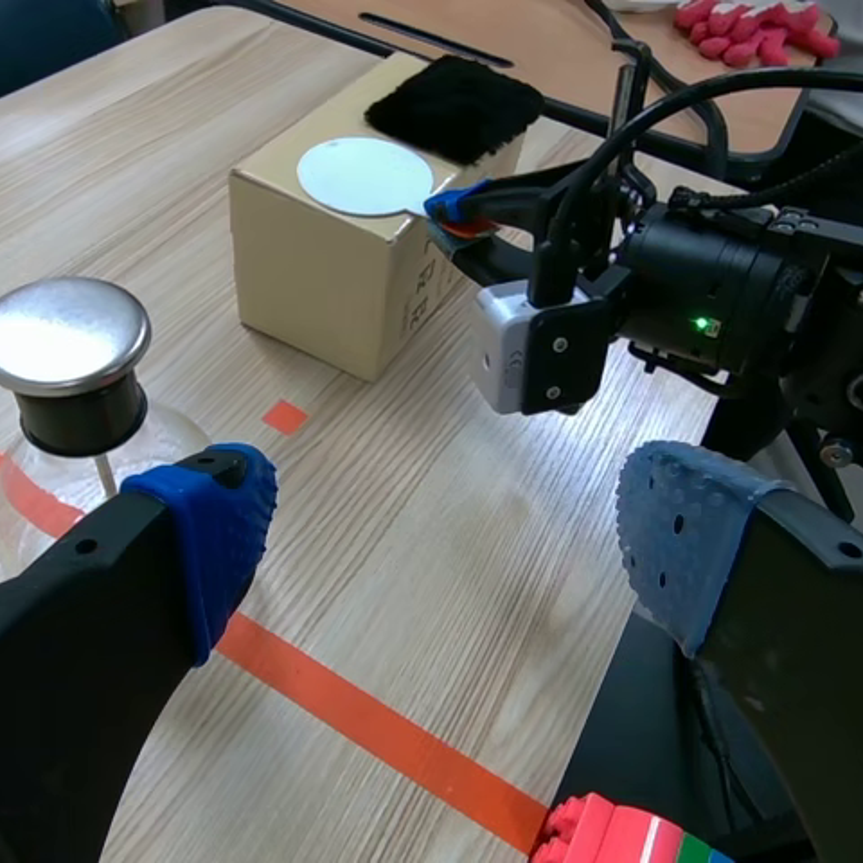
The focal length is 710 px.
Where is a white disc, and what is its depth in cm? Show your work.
Location: (355, 175)
Endpoints: (299, 176), (432, 176)
Span in pixels = 432 - 299 = 133 px
Physical span ≈ 6.8 cm
Distance from the camera = focal length · physical span / span in pixels = 710 · 6.8 / 133 = 36.3 cm
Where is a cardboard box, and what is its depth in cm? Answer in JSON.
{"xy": [338, 286], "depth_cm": 37.5}
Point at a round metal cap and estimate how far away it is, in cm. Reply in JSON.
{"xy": [58, 337], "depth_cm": 20.7}
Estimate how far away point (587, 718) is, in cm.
30.8
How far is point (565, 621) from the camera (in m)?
0.334
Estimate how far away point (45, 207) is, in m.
0.485
